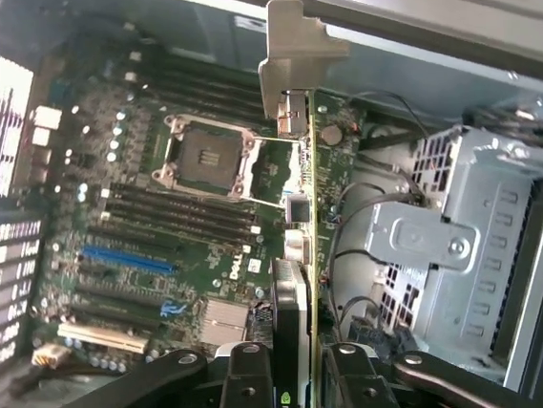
depth reading for the spot at x=493, y=315: 0.306 m.
extra camera distance the spot at x=46, y=70 compared to the spot at x=186, y=381: 0.256 m.
distance from camera to the spot at x=168, y=252: 0.377 m.
the spot at x=360, y=194 depth estimate: 0.391 m.
lens-to-spot at x=412, y=138 distance: 0.391 m.
depth of the spot at x=437, y=159: 0.341 m.
